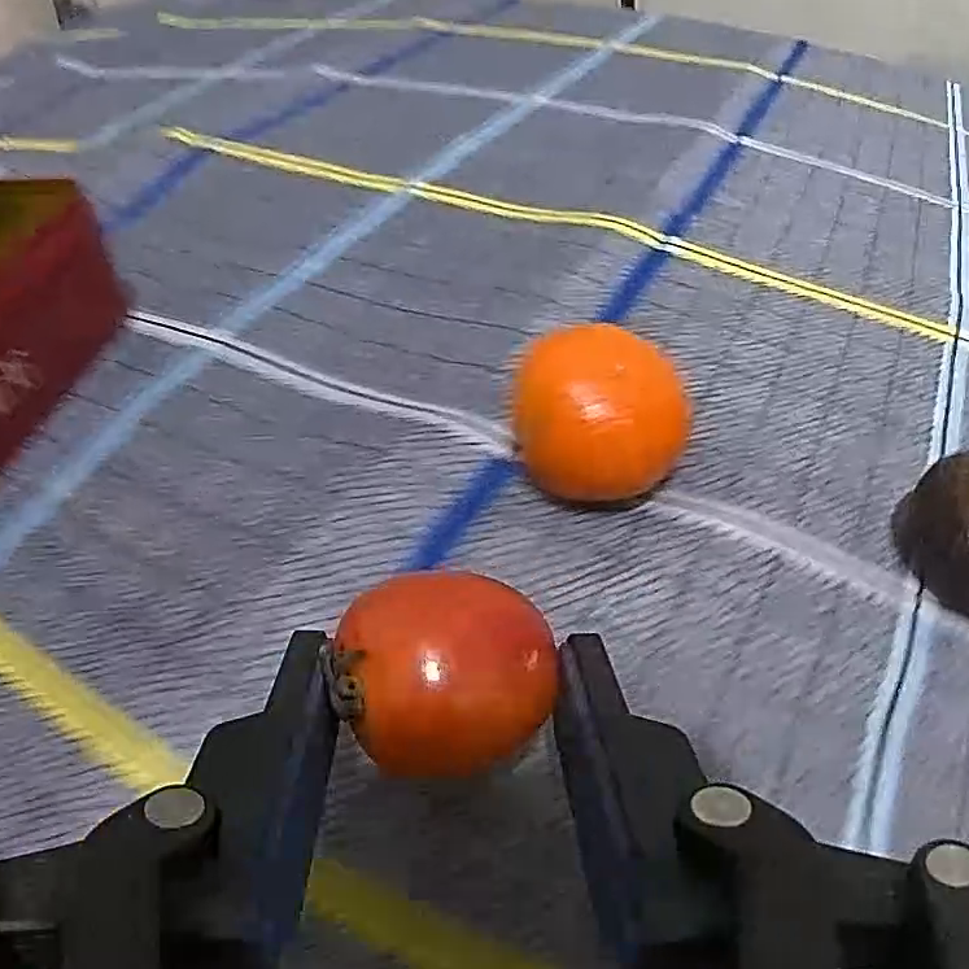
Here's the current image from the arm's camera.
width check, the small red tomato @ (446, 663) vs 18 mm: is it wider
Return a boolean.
True
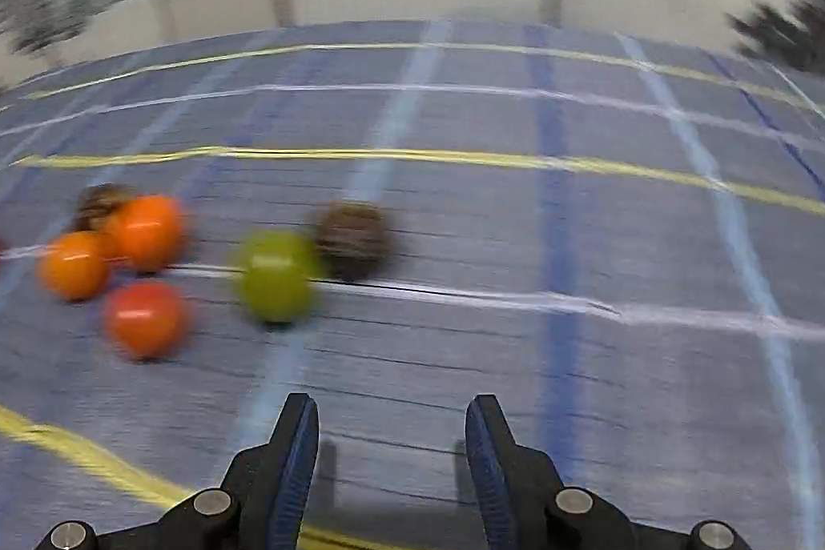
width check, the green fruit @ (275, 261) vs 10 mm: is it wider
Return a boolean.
True
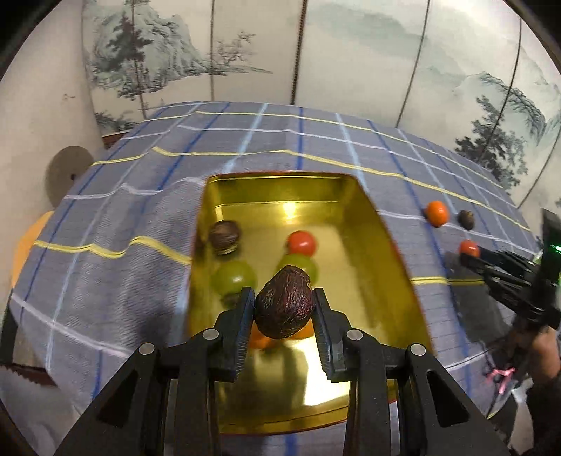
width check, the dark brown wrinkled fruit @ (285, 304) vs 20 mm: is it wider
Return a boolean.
True
